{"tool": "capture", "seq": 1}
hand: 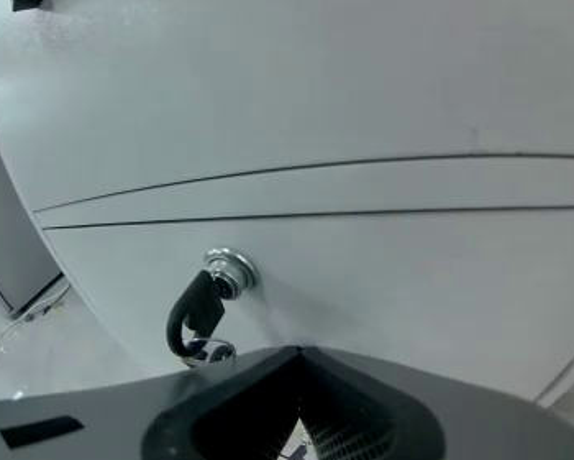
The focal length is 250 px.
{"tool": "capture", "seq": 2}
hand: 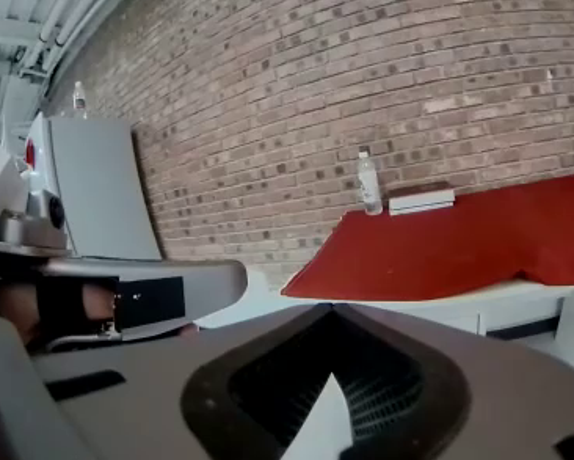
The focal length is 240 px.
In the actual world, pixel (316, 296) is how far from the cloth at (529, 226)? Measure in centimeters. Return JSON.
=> {"result_cm": 46.8}
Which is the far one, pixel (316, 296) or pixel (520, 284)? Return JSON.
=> {"result": "pixel (316, 296)"}
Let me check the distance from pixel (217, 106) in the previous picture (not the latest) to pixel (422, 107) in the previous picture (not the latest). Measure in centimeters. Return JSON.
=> {"result_cm": 7.3}
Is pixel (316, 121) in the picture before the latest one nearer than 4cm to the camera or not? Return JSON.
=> {"result": false}
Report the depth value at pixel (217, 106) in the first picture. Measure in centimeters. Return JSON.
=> {"result_cm": 8.9}
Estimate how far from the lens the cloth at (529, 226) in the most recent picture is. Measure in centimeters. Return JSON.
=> {"result_cm": 34.5}
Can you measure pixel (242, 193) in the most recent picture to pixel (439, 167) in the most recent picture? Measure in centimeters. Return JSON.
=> {"result_cm": 90.0}
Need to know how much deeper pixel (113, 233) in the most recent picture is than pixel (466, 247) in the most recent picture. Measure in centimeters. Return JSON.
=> {"result_cm": 88.2}
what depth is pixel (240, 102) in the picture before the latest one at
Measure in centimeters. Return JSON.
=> {"result_cm": 8.5}
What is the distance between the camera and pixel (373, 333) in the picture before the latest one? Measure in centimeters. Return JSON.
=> {"result_cm": 10.4}
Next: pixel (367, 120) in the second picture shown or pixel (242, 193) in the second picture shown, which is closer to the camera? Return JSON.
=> {"result": "pixel (367, 120) in the second picture shown"}
